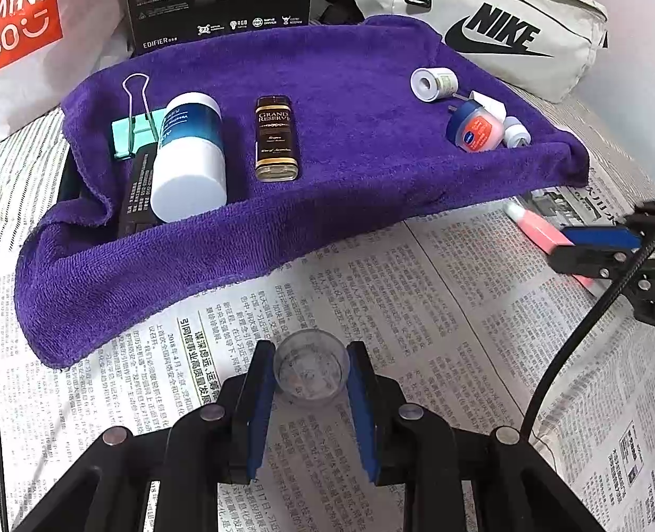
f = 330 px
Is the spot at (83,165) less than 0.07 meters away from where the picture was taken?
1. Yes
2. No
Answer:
2
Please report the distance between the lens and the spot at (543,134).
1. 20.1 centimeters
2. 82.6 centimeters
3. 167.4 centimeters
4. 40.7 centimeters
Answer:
1
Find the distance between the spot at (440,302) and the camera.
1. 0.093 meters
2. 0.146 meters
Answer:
2
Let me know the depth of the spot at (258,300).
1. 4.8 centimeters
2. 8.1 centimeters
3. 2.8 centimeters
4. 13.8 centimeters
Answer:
4
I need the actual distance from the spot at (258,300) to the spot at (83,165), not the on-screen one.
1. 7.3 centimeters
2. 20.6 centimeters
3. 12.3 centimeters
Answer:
3
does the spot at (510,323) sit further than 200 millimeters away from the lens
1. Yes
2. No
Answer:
2
